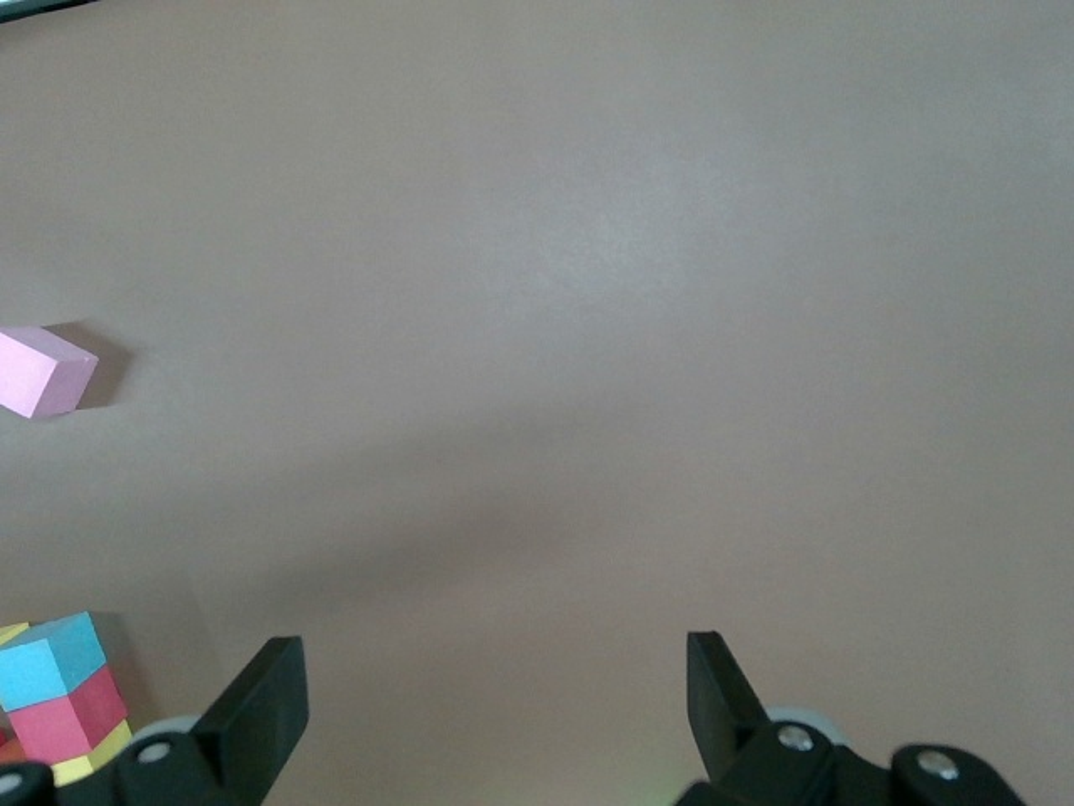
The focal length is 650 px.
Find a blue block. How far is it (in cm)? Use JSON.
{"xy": [51, 659], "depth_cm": 60.5}
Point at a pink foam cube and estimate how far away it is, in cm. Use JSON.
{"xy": [46, 370], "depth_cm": 56.5}
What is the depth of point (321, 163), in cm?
60.9
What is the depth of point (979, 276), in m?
0.630
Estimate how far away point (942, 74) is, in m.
0.607
